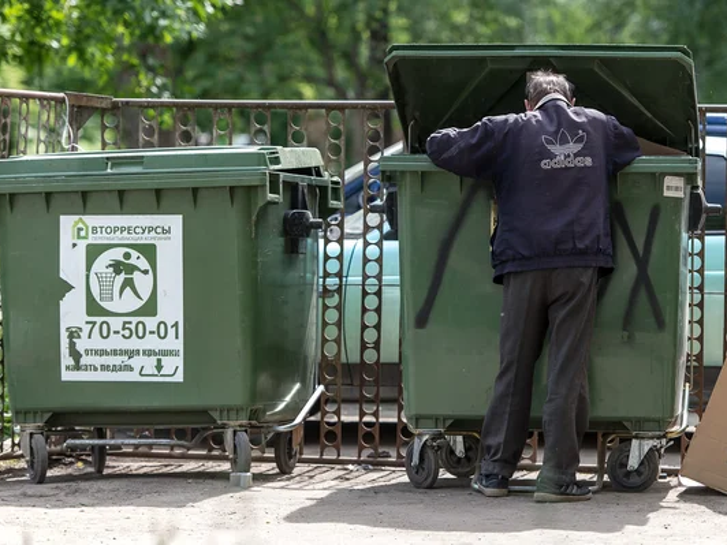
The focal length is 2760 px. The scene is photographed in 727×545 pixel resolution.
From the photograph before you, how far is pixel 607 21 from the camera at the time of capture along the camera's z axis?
4329cm

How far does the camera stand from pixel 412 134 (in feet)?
40.5

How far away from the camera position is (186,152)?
1200 cm

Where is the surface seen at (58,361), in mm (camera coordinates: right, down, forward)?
(-1350, 393, 12210)

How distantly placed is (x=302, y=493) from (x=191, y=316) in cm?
91

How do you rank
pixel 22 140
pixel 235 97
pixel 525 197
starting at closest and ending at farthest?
pixel 525 197, pixel 22 140, pixel 235 97

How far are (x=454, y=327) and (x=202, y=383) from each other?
3.87 ft

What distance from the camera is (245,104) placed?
1332 cm

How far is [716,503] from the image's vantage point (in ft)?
37.1

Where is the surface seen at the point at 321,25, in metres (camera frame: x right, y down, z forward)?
(-0.64, -3.78, 42.19)

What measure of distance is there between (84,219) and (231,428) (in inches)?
44.2

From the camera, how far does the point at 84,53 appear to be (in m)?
23.2

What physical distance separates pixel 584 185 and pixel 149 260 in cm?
219

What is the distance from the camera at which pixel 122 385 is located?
39.7 ft

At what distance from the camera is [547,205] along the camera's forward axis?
10778mm

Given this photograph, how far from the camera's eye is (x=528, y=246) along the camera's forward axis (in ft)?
35.6

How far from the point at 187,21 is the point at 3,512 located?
12.4 meters

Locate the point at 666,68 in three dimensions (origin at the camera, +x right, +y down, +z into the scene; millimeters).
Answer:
(1261, -848, 11494)

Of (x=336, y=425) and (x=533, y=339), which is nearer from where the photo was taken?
(x=533, y=339)

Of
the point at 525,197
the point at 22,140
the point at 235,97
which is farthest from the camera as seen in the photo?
the point at 235,97

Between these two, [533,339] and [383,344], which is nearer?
[533,339]

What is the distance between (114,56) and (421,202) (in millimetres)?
15897

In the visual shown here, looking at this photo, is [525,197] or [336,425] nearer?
[525,197]
